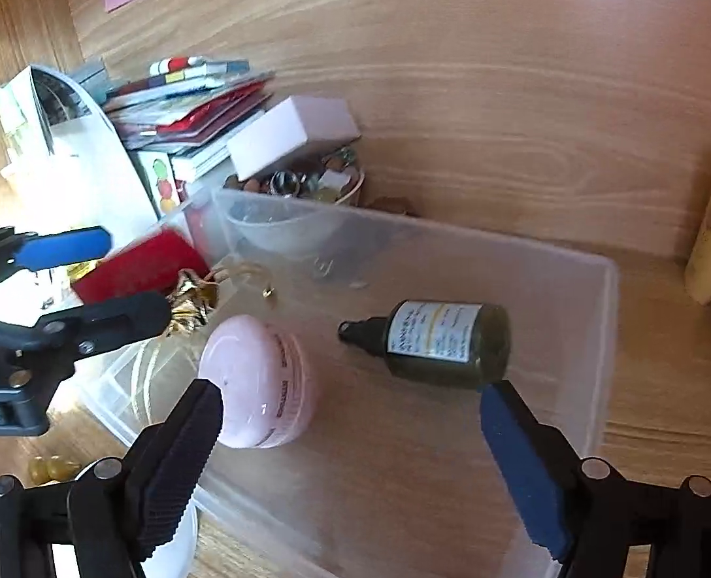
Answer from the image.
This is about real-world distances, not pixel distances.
The distance separating the spot at [285, 308] and the spot at [112, 91] is roughly 28.2 centimetres.
Taking depth into account, the spot at [375, 117] and the spot at [669, 144] are 22.3 centimetres apart.
The spot at [495, 389] sits 9.9 centimetres from the camera.
From the viewpoint of this photo, the spot at [208, 217] is 26.9 centimetres away.
